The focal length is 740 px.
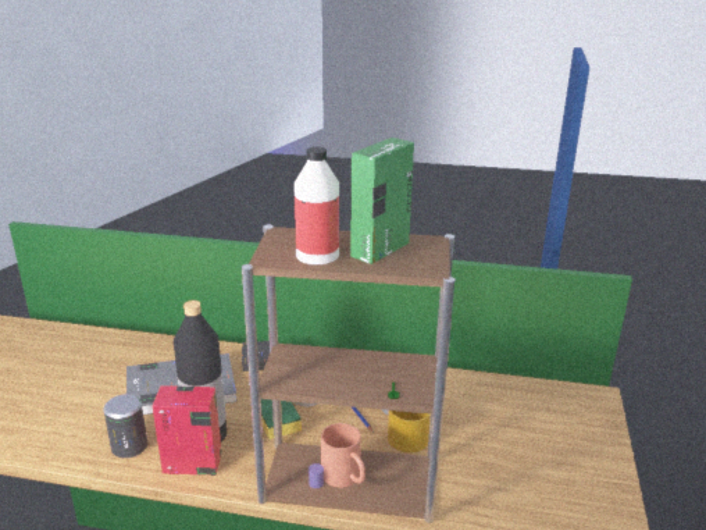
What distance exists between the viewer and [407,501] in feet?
4.420

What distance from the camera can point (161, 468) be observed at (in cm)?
140.7

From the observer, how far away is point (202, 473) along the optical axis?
1.412m

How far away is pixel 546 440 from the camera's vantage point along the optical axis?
5.013 ft

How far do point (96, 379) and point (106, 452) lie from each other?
0.885 ft

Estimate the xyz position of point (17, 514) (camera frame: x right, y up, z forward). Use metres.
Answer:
(-1.182, -0.876, 2.529)

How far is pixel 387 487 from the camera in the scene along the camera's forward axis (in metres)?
1.378

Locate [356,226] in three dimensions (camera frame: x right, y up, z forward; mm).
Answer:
(5, 59, 1140)

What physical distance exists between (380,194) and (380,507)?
1.927 ft

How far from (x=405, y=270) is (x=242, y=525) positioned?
5.004 feet

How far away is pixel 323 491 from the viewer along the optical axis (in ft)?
4.475

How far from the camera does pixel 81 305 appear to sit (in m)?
2.061

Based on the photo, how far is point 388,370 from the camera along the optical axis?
1.306 metres

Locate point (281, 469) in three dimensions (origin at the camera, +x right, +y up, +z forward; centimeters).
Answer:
(-13.8, -39.4, 141.5)

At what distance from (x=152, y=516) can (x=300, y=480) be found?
1.237 m

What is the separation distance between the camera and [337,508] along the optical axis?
4.403 ft

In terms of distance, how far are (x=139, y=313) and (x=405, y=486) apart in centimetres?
99.2
